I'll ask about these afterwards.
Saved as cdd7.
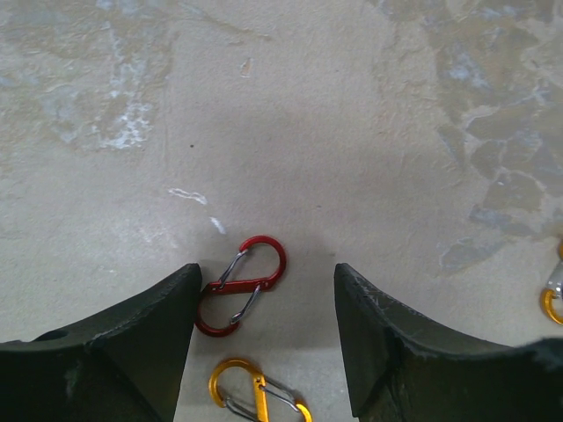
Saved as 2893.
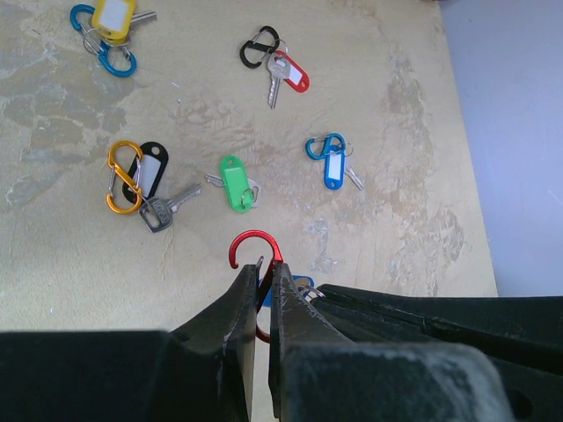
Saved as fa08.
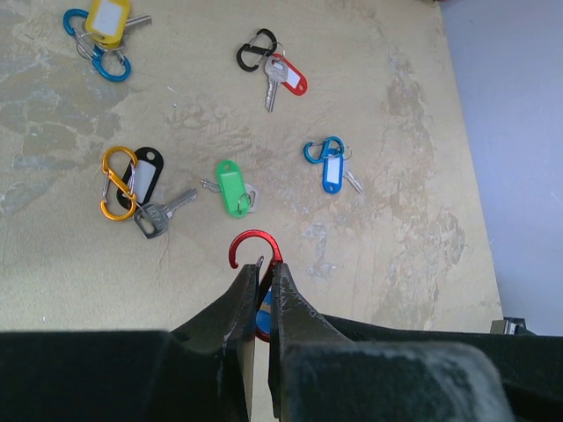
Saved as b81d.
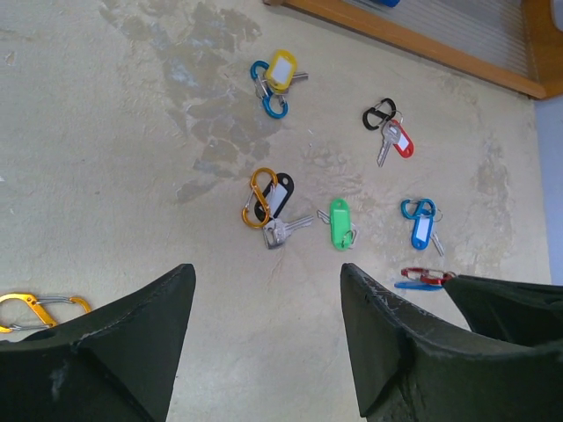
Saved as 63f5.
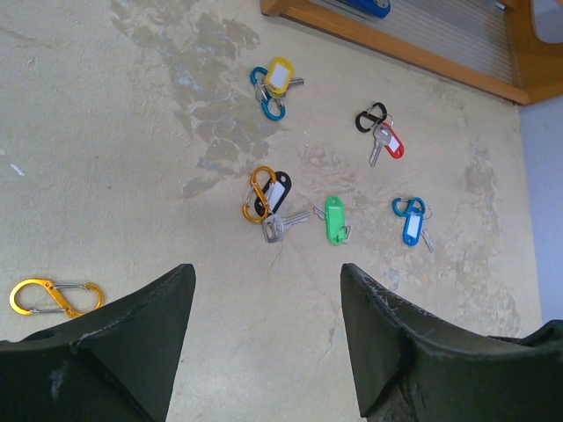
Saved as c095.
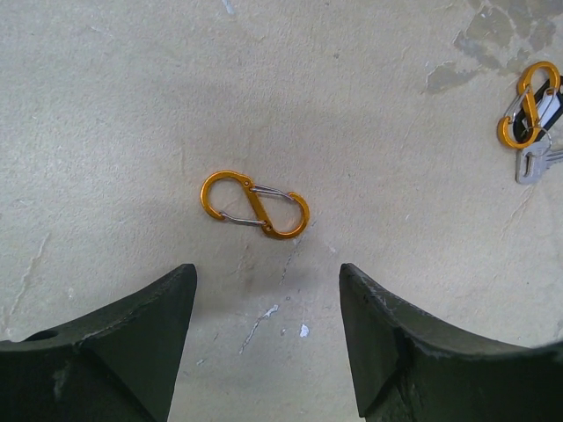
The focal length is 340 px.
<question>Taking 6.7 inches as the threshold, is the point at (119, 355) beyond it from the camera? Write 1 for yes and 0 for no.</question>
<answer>0</answer>
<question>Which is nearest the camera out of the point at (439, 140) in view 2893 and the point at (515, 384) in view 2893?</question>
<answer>The point at (515, 384) in view 2893</answer>
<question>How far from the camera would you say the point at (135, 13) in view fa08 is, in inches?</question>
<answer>About 9.9 inches</answer>
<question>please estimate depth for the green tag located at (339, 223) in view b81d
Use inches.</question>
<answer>About 12.7 inches</answer>
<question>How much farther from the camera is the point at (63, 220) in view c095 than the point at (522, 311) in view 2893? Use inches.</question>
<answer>1.1 inches</answer>
